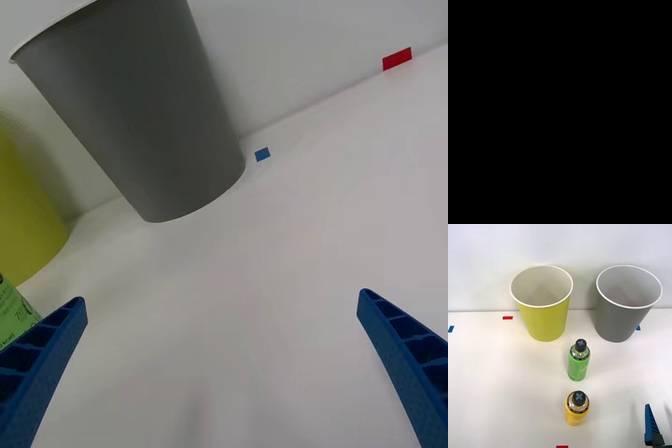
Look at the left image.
### Tell me the distance from the viewpoint to the light green bin located at (22, 216). I need it in millimetres. Format: JSON
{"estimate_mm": 461}

### Tell me the distance from the viewpoint to the gray bin located at (140, 104). I need it in millimetres. Format: JSON
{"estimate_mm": 352}

### Tell me the distance from the viewpoint to the spot at (273, 236). I need it in millimetres. Format: JSON
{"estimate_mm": 311}

### Tell me the distance from the viewpoint to the spot at (180, 132). I need it in millimetres. Format: JSON
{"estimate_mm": 380}

